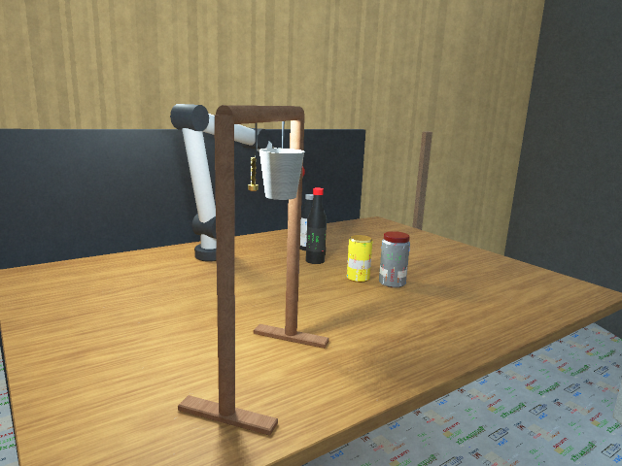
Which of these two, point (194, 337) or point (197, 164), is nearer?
point (194, 337)

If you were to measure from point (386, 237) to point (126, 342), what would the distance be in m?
0.69

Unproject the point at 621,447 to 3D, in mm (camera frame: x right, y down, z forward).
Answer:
(1373, 948, 2064)

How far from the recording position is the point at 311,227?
1.42 m

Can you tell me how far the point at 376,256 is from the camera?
1.54 meters

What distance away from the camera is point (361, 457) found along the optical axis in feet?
6.36

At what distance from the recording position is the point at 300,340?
963mm

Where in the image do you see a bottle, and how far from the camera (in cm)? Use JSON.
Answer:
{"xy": [316, 230], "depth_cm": 141.5}

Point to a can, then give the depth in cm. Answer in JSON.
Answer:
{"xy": [359, 258], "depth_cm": 128.9}

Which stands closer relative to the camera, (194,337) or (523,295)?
(194,337)

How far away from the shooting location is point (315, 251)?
4.703ft

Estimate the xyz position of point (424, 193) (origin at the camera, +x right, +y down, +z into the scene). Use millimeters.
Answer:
(704, -245, 2903)

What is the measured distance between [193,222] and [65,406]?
74.7 centimetres

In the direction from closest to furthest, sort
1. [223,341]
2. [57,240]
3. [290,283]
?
[223,341] < [290,283] < [57,240]

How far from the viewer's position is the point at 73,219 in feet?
4.91

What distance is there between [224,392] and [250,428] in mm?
67

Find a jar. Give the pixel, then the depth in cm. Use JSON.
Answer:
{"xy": [394, 259], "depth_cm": 125.5}

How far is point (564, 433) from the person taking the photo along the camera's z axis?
213.6 cm

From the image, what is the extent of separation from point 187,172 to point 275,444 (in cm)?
119.0

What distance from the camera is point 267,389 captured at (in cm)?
80.9

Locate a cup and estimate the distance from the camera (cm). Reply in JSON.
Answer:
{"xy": [281, 172], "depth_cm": 75.5}
